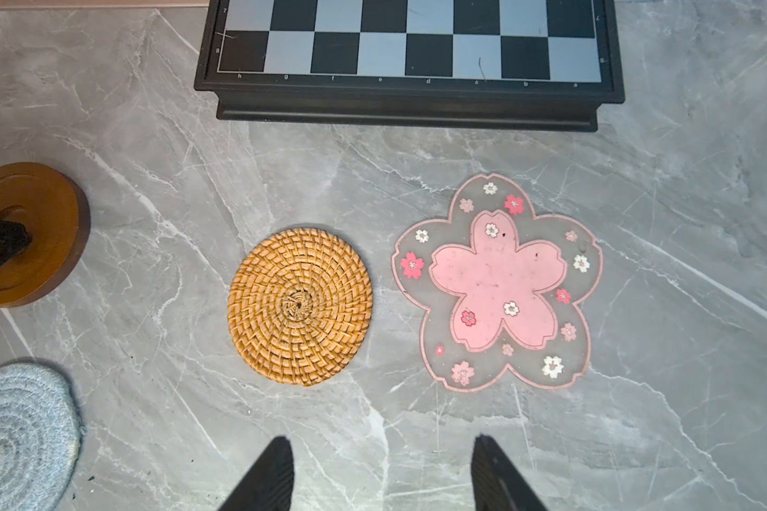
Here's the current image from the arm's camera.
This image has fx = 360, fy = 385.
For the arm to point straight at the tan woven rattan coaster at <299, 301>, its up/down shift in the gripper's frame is 6 cm down.
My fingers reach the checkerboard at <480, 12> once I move 8 cm right, 12 cm up and 26 cm forward.
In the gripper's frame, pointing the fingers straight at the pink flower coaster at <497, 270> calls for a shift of 9 cm right and 5 cm down.
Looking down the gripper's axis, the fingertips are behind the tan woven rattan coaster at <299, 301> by 16 cm.
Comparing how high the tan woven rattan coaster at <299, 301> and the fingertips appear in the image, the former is higher.
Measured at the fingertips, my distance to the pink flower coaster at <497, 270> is 20 cm.
